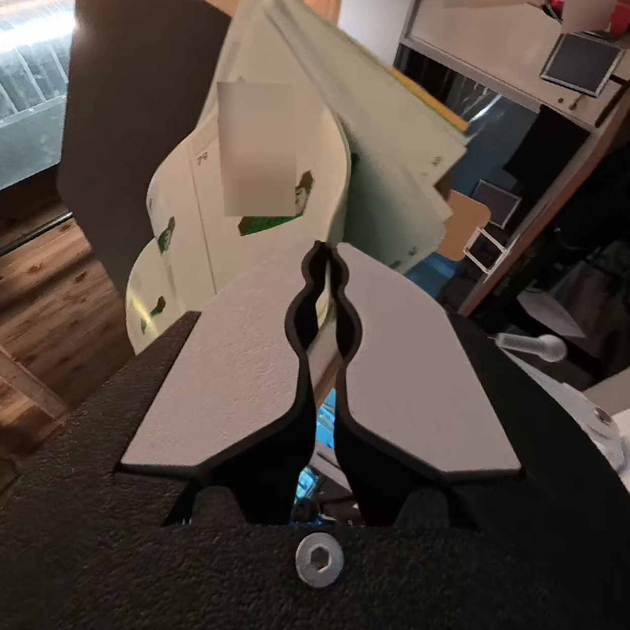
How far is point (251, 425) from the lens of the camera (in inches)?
2.82

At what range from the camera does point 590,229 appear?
4.310 ft

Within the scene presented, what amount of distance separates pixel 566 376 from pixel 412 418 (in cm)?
281.2

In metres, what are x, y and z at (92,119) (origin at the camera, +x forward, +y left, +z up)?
(0.409, 0.229, 0.202)

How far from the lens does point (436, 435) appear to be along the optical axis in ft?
0.230

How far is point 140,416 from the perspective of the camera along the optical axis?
7.3 centimetres

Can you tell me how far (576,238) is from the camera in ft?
4.445

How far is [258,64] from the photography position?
8.72 inches

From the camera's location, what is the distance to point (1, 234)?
280.5 centimetres

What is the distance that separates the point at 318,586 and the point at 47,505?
0.039 m

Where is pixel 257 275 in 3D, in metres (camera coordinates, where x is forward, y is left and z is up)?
(0.107, 0.015, 0.011)

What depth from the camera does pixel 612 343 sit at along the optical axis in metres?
2.164

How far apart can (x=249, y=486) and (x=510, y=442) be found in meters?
0.044

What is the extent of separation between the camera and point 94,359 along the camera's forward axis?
460.1 cm

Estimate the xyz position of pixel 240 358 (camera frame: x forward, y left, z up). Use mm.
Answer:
(84, 15, -8)

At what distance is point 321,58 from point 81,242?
3.798 meters

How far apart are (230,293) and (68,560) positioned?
5.8 centimetres
